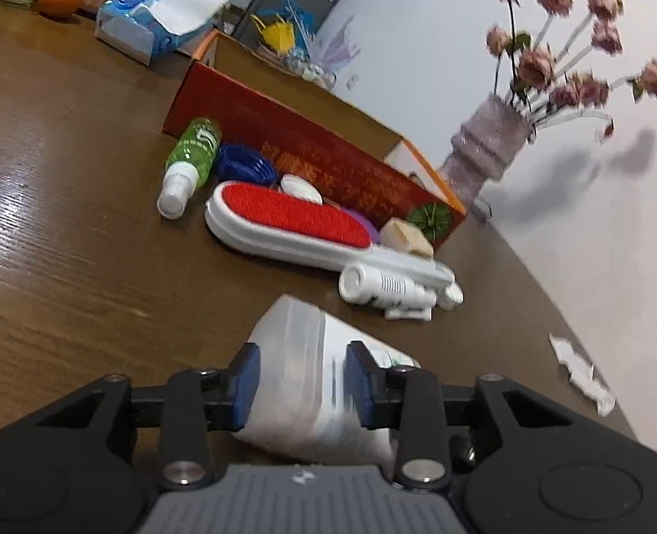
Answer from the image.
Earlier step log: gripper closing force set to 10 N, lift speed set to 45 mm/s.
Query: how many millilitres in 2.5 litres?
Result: 2500 ml
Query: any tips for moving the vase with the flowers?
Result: Grip the body of the vase gently, keep it upright and stay clear of the blooms.
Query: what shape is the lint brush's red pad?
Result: It's a long, narrow oval with rounded ends.
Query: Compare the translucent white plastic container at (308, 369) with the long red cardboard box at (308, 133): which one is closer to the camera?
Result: the translucent white plastic container
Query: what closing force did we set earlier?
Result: The closing force was set to 10 N.
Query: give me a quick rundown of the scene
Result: A brown table is seen at a tilt, with a gripper around a translucent white container in the foreground. Behind it are a brush, small bottles, caps and an open box. A vase of dried-looking flowers stands near the pale wall.
